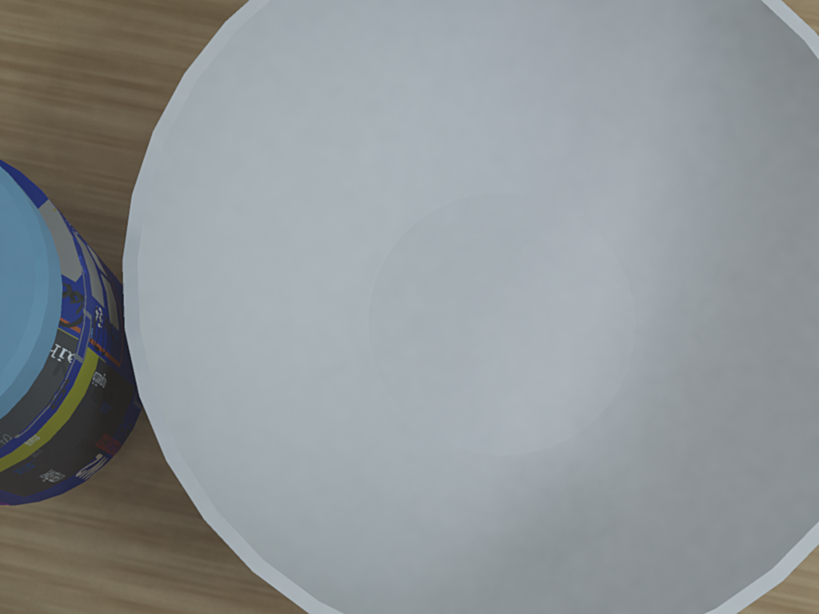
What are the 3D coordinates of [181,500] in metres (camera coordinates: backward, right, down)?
(-0.376, -0.054, 0.046)

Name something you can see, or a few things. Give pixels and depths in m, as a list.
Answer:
- bowl (490, 301): 0.381 m

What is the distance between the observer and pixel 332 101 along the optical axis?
0.368 meters

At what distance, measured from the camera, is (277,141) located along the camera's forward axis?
1.192ft

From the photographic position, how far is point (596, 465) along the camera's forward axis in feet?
1.217

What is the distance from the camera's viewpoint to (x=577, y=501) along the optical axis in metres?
0.367

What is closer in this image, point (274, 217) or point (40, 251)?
point (40, 251)

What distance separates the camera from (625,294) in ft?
1.250

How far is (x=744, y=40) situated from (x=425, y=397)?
110 millimetres

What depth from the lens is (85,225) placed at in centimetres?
38.8

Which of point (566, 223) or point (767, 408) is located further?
point (566, 223)

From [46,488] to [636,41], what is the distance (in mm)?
168

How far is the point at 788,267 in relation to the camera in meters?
0.359

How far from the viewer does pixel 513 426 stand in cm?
37.5

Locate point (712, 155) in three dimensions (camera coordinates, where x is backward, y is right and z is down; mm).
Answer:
(-369, 71, -35)

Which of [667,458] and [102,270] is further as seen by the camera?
[667,458]

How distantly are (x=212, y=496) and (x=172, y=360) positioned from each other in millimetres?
34

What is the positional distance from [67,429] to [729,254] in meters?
0.157
